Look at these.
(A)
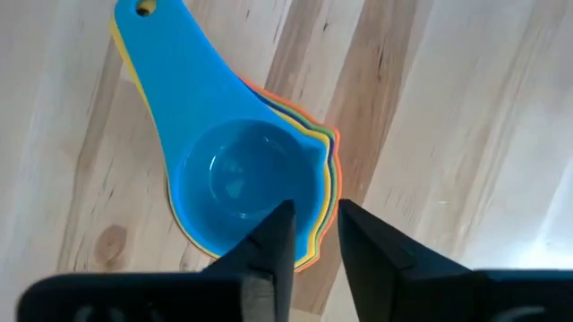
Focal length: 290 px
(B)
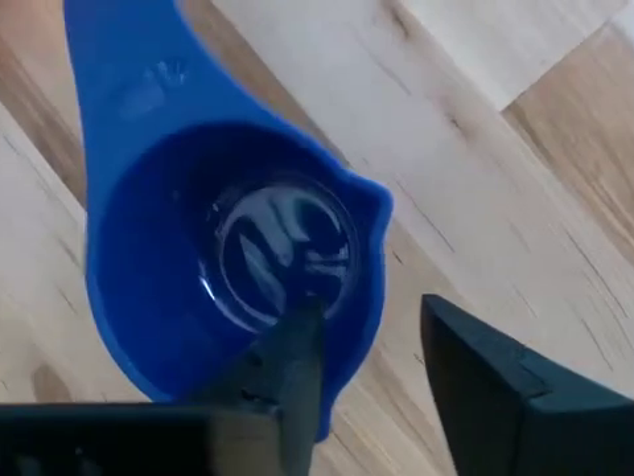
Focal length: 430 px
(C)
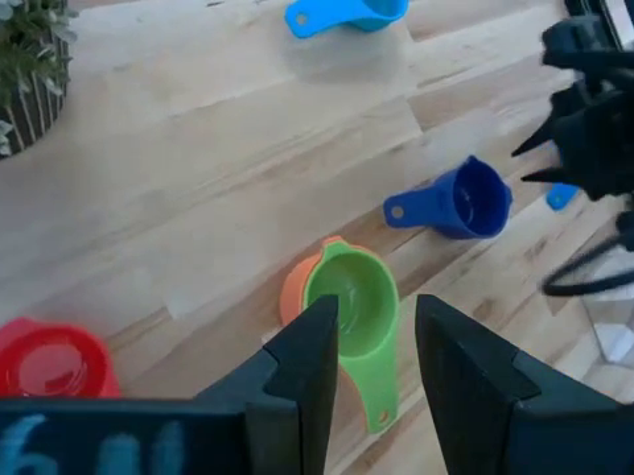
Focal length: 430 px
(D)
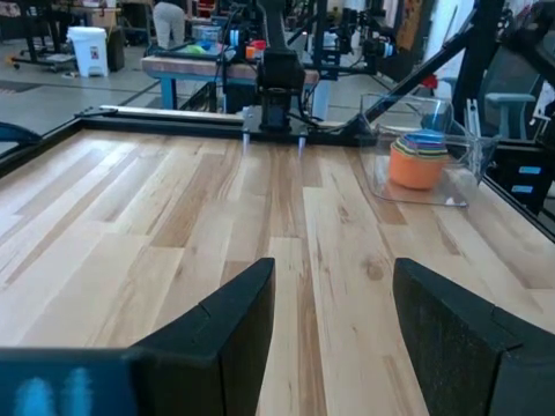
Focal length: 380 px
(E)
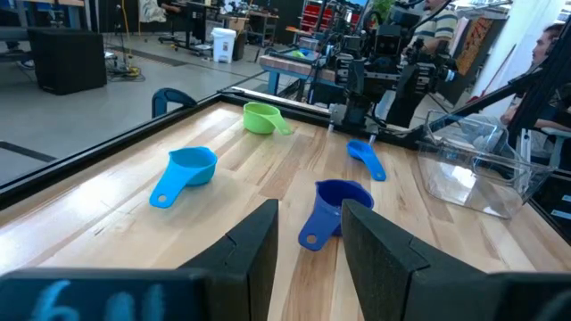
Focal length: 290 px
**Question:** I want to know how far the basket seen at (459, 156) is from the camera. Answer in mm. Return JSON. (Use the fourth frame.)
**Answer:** {"result_mm": 507}

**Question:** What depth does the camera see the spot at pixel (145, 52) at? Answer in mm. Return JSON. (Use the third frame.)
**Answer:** {"result_mm": 326}

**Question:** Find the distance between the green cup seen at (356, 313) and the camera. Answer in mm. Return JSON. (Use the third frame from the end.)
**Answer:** {"result_mm": 354}

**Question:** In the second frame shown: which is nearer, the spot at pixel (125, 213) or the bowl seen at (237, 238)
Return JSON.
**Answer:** {"result": "spot at pixel (125, 213)"}

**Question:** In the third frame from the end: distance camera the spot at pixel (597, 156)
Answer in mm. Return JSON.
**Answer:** {"result_mm": 265}

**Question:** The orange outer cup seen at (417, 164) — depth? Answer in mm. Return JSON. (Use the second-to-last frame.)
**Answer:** {"result_mm": 500}

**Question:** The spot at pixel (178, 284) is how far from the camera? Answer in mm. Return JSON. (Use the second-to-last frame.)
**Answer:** {"result_mm": 354}

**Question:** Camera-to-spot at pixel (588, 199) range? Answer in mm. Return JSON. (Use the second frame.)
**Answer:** {"result_mm": 122}

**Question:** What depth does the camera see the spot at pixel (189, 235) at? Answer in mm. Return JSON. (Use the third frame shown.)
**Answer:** {"result_mm": 322}

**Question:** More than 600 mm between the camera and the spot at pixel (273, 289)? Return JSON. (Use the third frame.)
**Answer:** {"result": false}

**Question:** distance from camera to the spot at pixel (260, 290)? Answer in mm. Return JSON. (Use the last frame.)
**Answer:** {"result_mm": 71}

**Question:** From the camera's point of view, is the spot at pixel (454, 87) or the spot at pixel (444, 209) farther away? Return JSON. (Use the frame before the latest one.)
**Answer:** {"result": "spot at pixel (454, 87)"}

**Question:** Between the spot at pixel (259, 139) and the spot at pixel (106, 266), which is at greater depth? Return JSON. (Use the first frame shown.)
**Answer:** {"result": "spot at pixel (106, 266)"}

